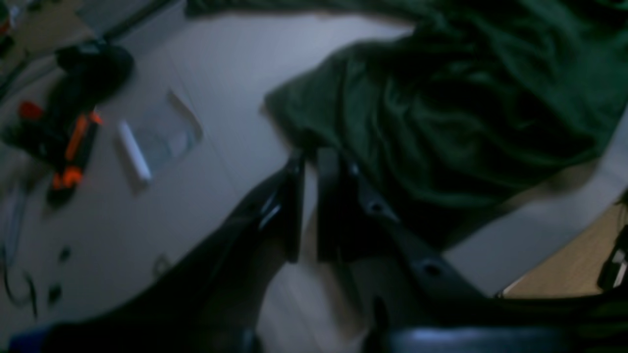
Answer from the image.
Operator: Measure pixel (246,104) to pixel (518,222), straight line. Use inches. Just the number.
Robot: 12.5
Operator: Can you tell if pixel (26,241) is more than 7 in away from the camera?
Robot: yep
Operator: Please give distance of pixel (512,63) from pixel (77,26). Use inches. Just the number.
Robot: 32.0
